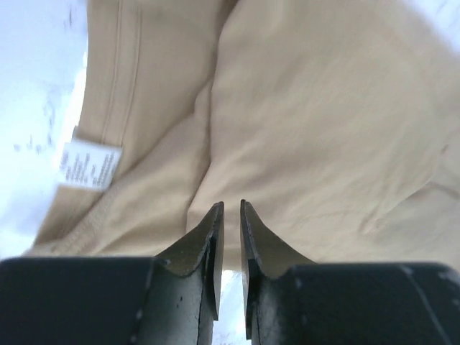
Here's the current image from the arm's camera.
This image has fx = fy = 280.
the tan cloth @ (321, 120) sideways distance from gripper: 6.5 centimetres right
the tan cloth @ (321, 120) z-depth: 20.3 centimetres
